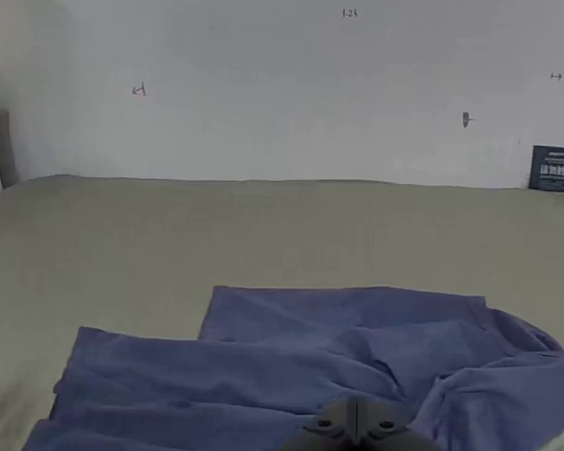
Is the point at [381, 317] nearer the camera than the point at [217, 135], or is it the reverse? Return JSON.

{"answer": "point at [381, 317]"}

The point at [413, 394] is how far from the camera? In centimeters, please. Return JSON.

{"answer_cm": 32.7}

Quick one: the point at [453, 338] or the point at [256, 103], which is farther out from the camera? Return JSON.

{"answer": "point at [256, 103]"}

Which is the more distant of the point at [466, 167] and the point at [78, 286]? Return JSON.

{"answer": "point at [466, 167]"}

Now find how far the point at [381, 317] is from the point at [466, 167]. In centimeters, please. Return JSON.

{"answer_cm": 78.0}

